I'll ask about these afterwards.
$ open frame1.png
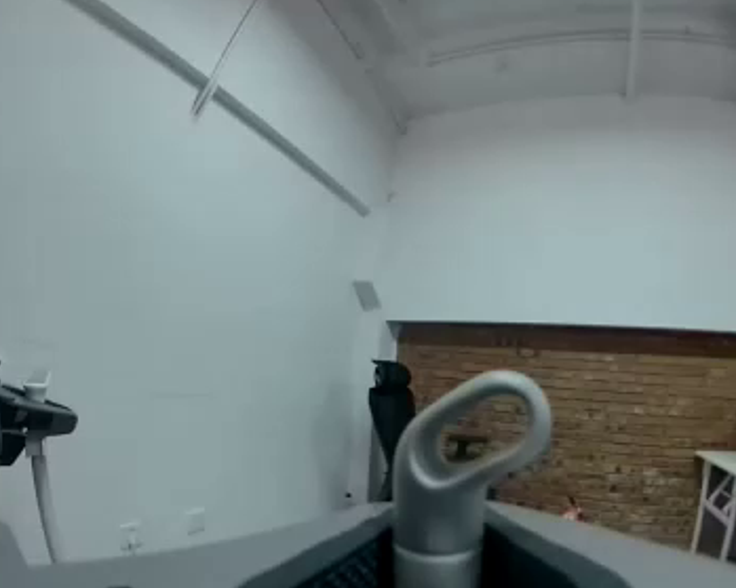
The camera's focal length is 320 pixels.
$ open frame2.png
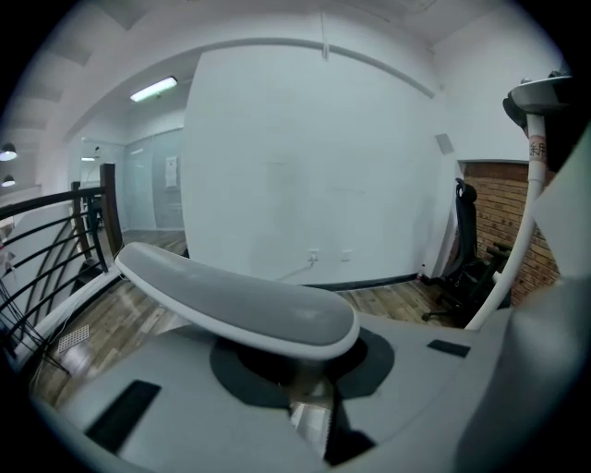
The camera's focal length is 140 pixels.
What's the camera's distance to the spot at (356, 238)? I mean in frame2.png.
111 cm
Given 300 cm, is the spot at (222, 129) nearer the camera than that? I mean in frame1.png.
yes
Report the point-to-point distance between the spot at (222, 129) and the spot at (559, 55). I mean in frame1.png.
198 cm
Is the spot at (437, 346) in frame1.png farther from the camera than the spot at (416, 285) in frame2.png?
yes
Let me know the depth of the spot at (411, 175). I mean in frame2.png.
99 cm
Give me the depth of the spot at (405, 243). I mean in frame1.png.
222 cm
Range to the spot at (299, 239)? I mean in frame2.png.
106 cm
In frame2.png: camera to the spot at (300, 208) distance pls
99 cm
